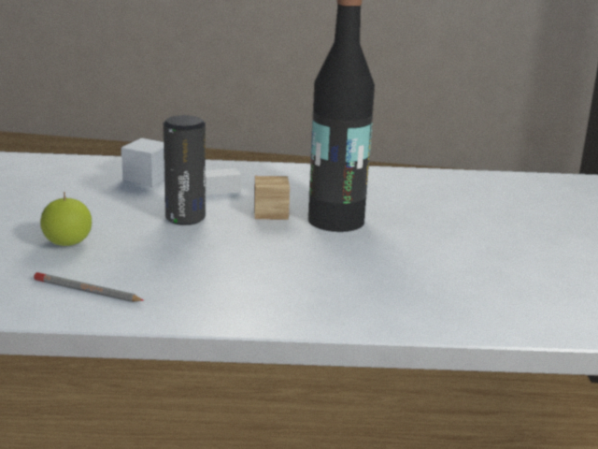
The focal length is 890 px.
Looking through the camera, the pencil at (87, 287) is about 0.97m away.
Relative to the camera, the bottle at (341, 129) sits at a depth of 1.10m.
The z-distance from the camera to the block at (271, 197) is 1.17m.
